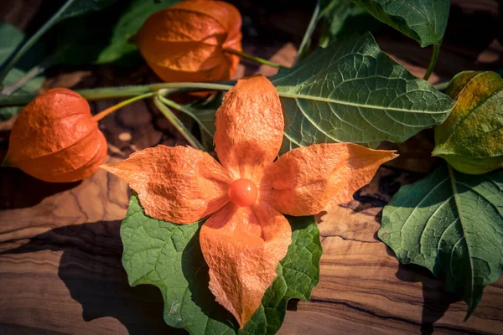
The leaf stem at pixel (121, 105) is at a depth of thirty-two centimetres.
The z-distance from the camera to the open orange physalis husk at pixel (246, 191) is twenty-eight centimetres.
The camera is separated from the green leaf at pixel (355, 96) by twenty-nine centimetres.
The distance between the camera and point (90, 23) comes out to thirty-seven centimetres.
The image puts the leaf petiole at pixel (251, 58) at a depth of thirty-four centimetres.
